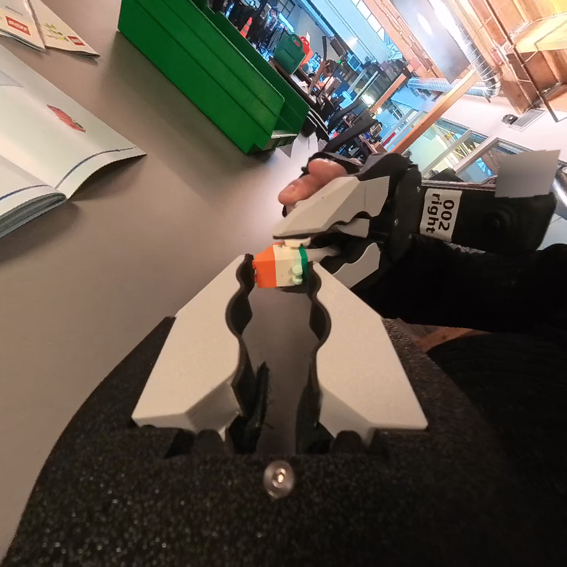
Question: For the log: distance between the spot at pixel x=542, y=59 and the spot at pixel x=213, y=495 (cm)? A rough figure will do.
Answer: 670

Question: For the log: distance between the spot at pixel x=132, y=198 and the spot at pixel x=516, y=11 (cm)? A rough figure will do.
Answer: 662

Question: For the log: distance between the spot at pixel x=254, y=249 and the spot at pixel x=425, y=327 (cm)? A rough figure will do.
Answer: 158

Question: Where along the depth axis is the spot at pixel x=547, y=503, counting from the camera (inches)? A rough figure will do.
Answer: 6

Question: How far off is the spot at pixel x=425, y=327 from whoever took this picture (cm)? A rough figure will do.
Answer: 159

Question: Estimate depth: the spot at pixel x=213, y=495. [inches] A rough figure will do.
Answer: 2

